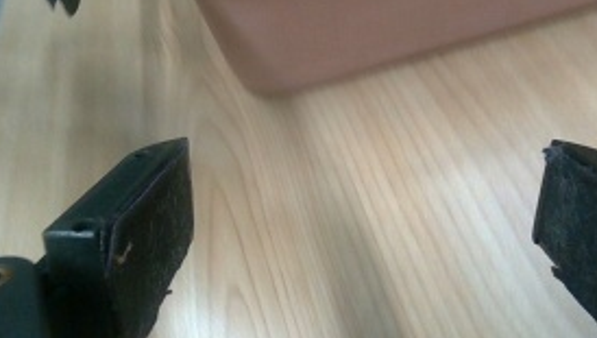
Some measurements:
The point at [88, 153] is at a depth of 235 mm.
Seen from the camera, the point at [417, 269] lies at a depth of 175 mm.
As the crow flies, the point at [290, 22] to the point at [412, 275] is 111 mm.
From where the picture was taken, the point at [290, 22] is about 193 mm away.
